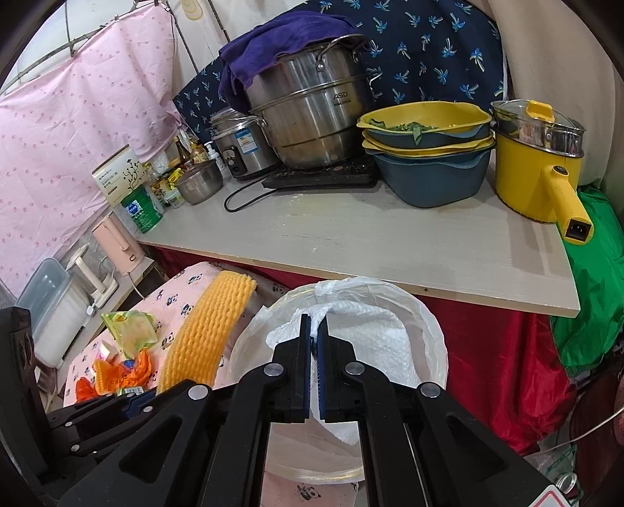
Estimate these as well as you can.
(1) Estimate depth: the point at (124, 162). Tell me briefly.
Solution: The point at (124, 162) sits about 703 mm away.
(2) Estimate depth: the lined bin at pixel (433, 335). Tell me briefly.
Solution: The lined bin at pixel (433, 335) sits about 213 mm away.
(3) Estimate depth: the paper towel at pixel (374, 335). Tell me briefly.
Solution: The paper towel at pixel (374, 335) sits about 146 mm away.
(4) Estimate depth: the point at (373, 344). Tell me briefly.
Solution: The point at (373, 344) sits about 145 mm away.
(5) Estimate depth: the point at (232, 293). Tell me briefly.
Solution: The point at (232, 293) sits about 177 mm away.
